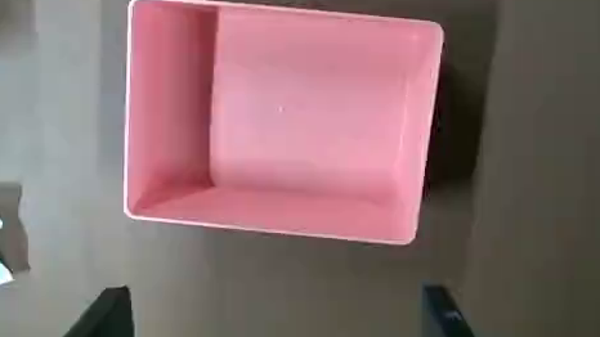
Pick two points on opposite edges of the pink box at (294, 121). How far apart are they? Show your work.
True size ≈ 32.3 cm
Opposite edges: (126, 106), (429, 134)
Apparent size = √((429 - 126)² + (134 - 106)²) = 304 px
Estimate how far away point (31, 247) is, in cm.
66.8
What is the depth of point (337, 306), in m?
0.670
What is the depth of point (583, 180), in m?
0.630
